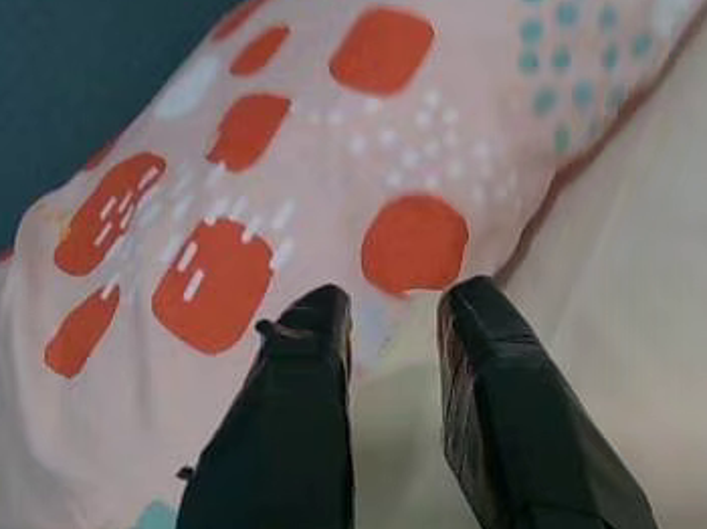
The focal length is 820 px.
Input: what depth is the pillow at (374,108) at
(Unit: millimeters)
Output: 437 millimeters
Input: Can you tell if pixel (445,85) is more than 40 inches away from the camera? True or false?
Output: False
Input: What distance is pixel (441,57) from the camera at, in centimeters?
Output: 44.0 centimeters
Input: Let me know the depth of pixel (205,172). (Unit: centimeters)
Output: 46.1 centimeters
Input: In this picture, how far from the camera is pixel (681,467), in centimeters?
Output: 37.2 centimeters
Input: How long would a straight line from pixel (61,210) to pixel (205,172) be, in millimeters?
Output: 127 millimeters
